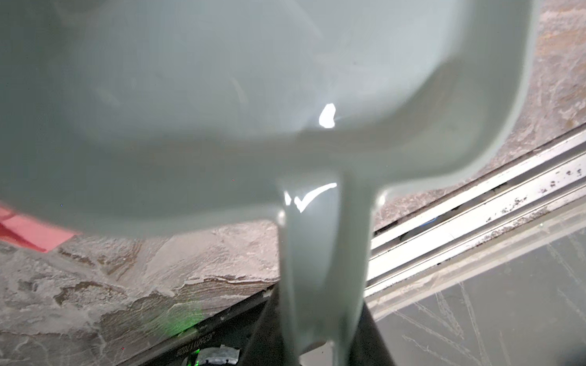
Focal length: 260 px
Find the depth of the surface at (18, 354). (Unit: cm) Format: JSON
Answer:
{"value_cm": 28.3}
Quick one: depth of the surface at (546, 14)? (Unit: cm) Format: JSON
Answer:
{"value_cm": 11.1}
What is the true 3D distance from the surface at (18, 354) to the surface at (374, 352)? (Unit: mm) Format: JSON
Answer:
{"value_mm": 353}
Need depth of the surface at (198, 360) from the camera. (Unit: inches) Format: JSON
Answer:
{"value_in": 10.3}
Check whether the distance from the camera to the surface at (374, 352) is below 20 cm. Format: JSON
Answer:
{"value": true}
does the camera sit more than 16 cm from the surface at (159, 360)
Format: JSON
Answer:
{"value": true}
